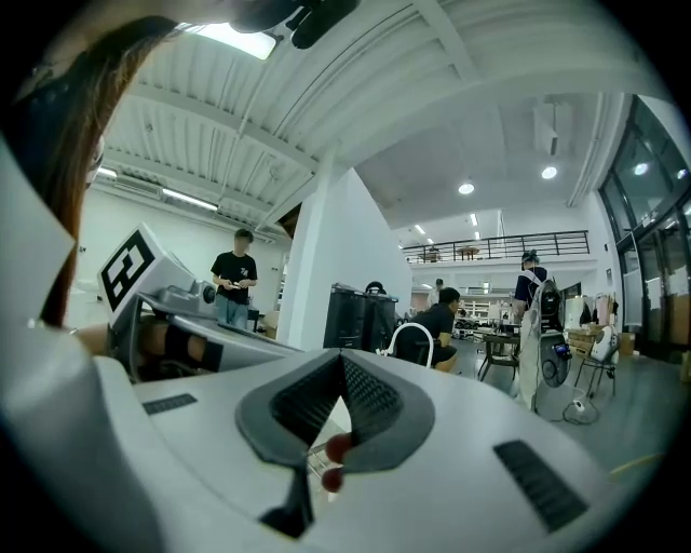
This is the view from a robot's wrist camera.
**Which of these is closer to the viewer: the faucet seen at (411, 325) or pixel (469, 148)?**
faucet seen at (411, 325)

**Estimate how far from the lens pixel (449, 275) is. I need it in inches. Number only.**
212.1

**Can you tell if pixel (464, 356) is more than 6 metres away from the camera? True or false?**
False

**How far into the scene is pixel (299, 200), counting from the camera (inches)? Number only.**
95.4

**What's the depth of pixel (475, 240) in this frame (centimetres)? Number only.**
497.1

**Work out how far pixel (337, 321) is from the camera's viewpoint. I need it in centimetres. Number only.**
169.8

